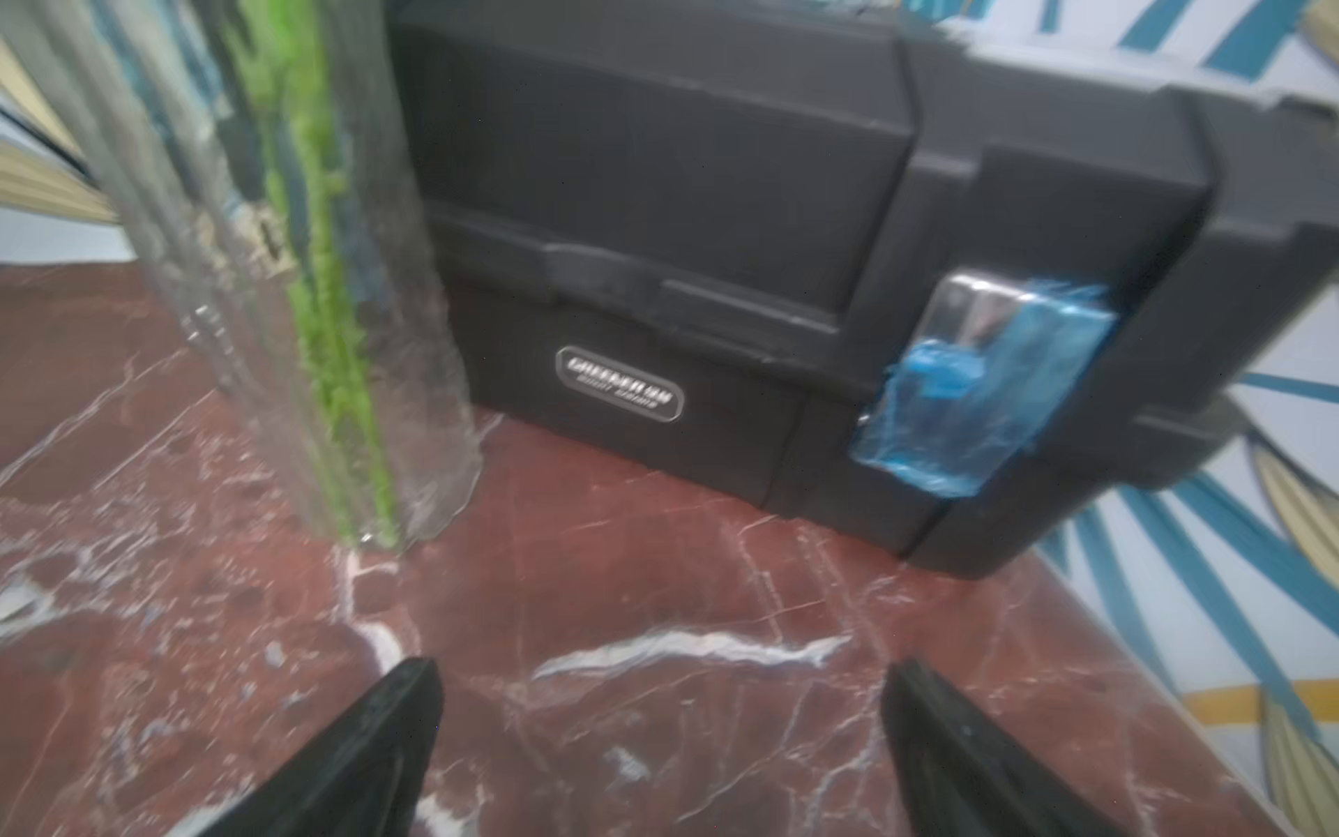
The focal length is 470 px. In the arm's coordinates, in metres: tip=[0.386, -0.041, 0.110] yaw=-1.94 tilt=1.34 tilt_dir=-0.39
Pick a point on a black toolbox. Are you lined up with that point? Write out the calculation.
Black toolbox: at (713, 184)
Going straight down, the gripper lands at: (631, 809)
Offset right in the image ≈ 0.011 m
Offset up in the image ≈ 0.116 m
Image right, in the arm's axes = (cos(yaw), sin(yaw)) = (cos(-1.94), sin(-1.94)) = (-0.361, -0.933)
Image up, in the arm's axes = (-sin(yaw), cos(yaw)) = (0.933, -0.361)
Move = offset right * image right + offset up * image up = 0.011 * (-0.361, -0.933) + 0.116 * (0.933, -0.361) = (0.104, -0.052) m
Goal = tip + move = (0.386, -0.041) + (0.104, -0.052) = (0.490, -0.093) m
Length of the move = sqrt(0.104^2 + (-0.052)^2) = 0.116 m
Lined up (within 0.02 m)? 0.116 >= 0.02, so no
